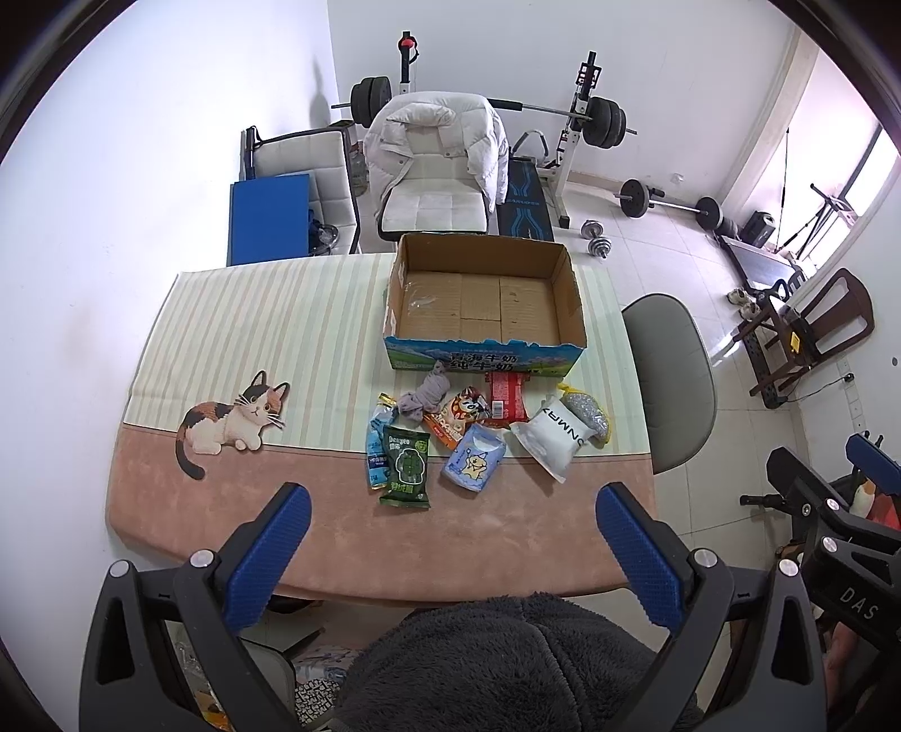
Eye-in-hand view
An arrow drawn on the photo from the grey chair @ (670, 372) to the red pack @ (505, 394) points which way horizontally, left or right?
left

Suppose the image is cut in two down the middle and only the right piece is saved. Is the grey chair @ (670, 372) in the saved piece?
yes

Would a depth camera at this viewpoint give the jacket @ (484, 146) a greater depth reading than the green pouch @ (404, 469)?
yes

